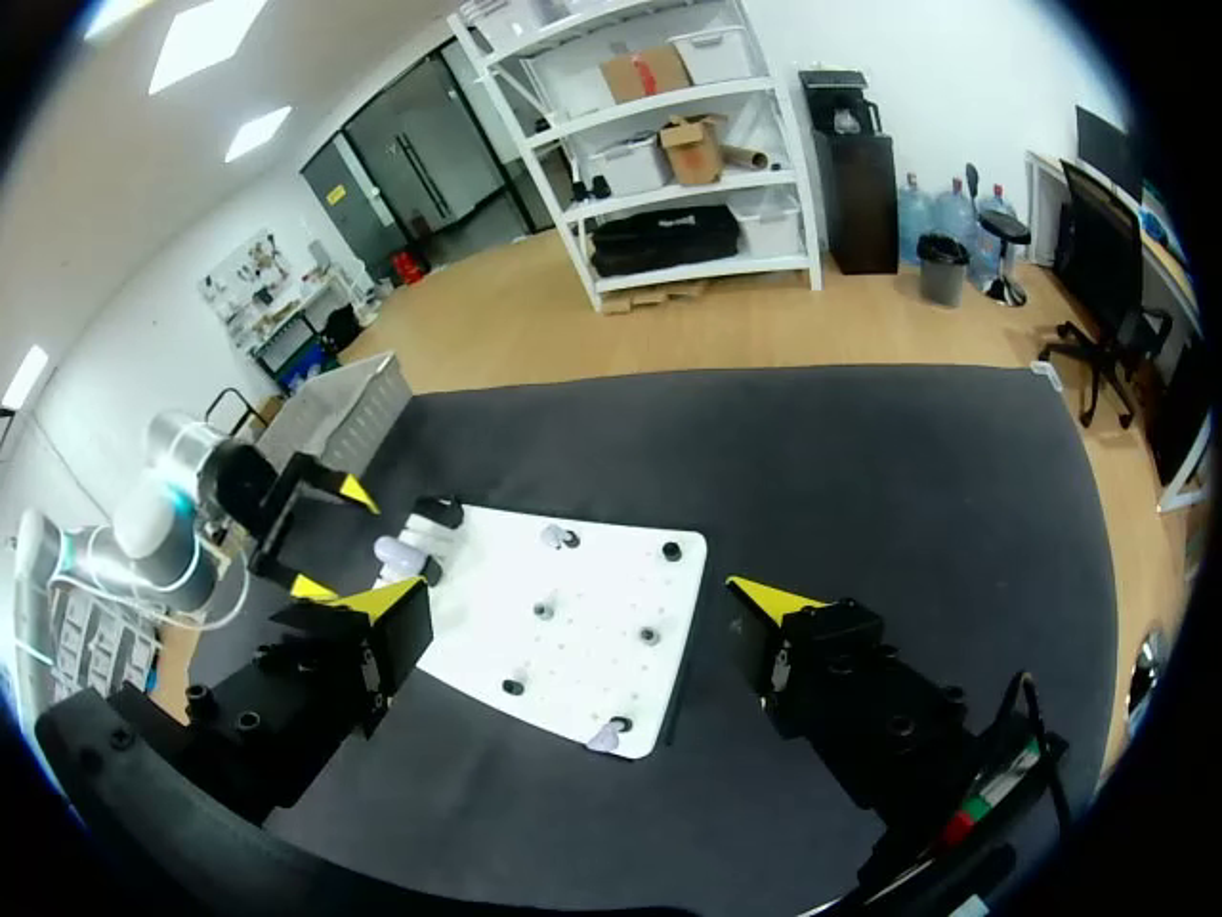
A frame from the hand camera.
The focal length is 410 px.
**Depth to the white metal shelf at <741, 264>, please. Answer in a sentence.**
In camera coordinates, the white metal shelf at <741, 264> has a depth of 1708 mm.

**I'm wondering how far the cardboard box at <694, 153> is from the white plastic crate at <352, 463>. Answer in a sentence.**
The distance of the white plastic crate at <352, 463> from the cardboard box at <694, 153> is about 1584 mm.

